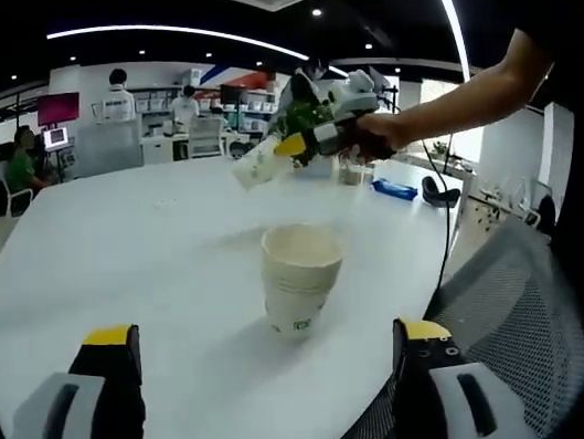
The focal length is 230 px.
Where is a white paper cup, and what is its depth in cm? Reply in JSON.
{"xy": [257, 166], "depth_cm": 35.7}
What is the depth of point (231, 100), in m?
3.899
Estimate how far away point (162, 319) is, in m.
0.238
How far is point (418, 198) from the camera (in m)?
0.744
